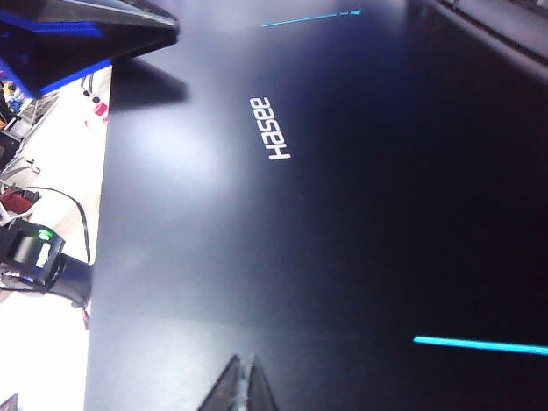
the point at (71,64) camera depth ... 19.5cm
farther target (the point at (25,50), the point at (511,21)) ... the point at (511,21)
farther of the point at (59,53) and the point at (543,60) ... the point at (543,60)
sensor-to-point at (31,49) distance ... 18.7cm
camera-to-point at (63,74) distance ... 19.6cm
